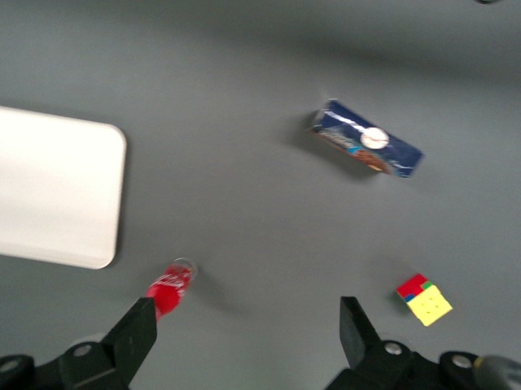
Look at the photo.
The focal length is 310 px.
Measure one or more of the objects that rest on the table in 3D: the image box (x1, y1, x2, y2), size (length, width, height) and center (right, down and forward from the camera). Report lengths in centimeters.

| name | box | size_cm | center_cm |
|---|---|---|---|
| blue snack box | [311, 100, 423, 177] | [15.7, 4.7, 12.7] | [15.3, -8.5, 49.7] |

